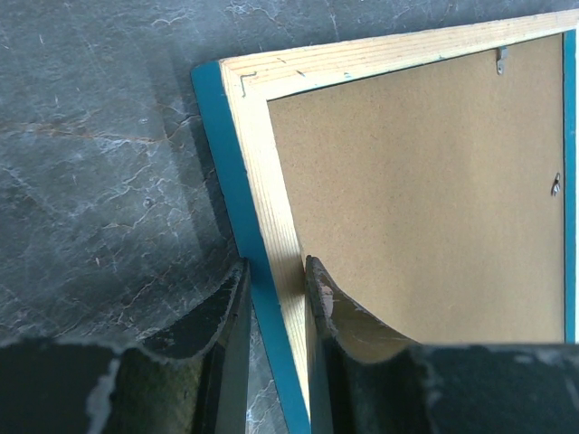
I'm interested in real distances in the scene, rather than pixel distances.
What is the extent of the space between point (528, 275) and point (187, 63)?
318 millimetres

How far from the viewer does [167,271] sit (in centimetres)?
13.3

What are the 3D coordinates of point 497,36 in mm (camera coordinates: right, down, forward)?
(119, -103, 224)

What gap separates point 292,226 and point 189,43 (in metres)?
0.072

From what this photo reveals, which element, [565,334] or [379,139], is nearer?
[379,139]

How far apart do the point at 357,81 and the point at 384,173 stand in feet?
0.145

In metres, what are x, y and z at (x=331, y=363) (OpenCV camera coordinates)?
(0.007, 0.023, 0.062)

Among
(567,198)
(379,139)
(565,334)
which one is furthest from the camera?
(565,334)

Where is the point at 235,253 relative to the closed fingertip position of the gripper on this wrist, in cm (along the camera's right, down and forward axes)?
(-1.6, -0.5, 0.1)

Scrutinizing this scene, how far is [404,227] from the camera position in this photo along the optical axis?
20.3 cm

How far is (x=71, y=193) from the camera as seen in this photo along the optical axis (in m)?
0.112

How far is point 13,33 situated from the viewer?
0.100m

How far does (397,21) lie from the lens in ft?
0.649

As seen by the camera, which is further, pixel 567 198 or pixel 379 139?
pixel 567 198

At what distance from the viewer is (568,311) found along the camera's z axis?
1.322 ft

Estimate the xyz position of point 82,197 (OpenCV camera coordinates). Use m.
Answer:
(-0.061, -0.006, 0.114)

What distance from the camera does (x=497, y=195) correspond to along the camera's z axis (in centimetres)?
26.9

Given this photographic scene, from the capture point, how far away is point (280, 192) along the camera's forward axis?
0.138 metres

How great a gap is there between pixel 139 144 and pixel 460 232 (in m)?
0.195

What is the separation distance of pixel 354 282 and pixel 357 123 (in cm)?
7.2

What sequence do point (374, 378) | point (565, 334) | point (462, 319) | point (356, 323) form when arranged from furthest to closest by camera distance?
1. point (565, 334)
2. point (462, 319)
3. point (356, 323)
4. point (374, 378)

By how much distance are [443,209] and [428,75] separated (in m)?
0.075

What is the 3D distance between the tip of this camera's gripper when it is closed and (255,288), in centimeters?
1.2

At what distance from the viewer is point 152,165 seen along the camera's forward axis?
0.126 m

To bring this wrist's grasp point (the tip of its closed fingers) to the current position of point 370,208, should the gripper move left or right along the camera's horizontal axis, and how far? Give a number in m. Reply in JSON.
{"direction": "right", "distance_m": 0.042}

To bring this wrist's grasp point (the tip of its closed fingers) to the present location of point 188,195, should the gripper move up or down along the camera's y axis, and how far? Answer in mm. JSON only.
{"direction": "up", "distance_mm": 26}

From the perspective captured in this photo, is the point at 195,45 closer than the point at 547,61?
Yes
